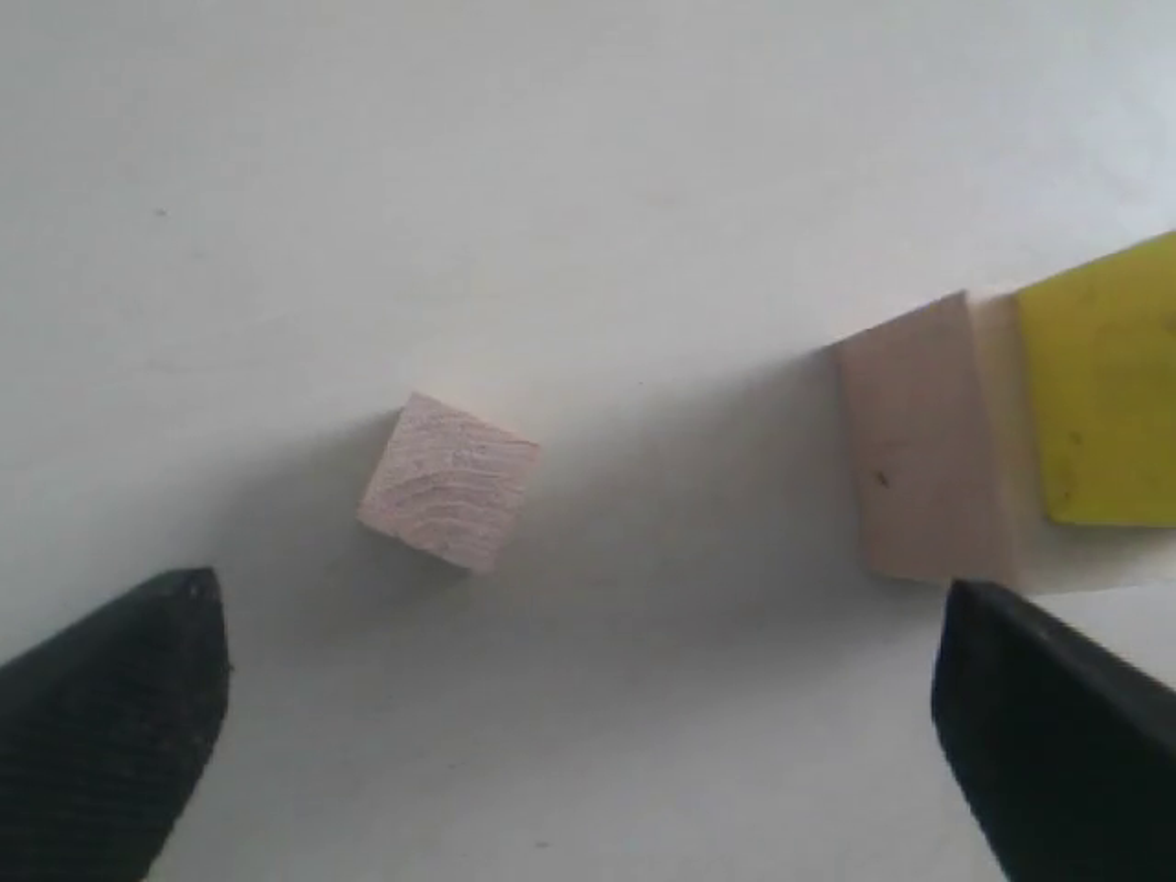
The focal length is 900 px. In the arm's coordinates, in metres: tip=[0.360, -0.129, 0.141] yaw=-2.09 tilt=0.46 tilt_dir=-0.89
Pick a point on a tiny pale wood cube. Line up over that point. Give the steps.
Tiny pale wood cube: at (443, 495)
Where the gripper would land: (508, 552)
Offset right in the picture ~ -0.017 m
Offset up in the picture ~ 0.014 m
Picture right, in the arm's axes = (cos(yaw), sin(yaw)) = (cos(-2.09), sin(-2.09)) = (-0.496, -0.868)
Picture up, in the arm's axes = (-sin(yaw), cos(yaw)) = (0.868, -0.496)
Move = offset right * picture right + offset up * picture up = -0.017 * (-0.496, -0.868) + 0.014 * (0.868, -0.496) = (0.021, 0.008) m
Goal = tip + move = (0.360, -0.129) + (0.021, 0.008) = (0.381, -0.121) m
Length of the move = sqrt(0.021**2 + 0.008**2) = 0.022 m
Lined up already (within 0.02 m)? 0.022 >= 0.02, so no
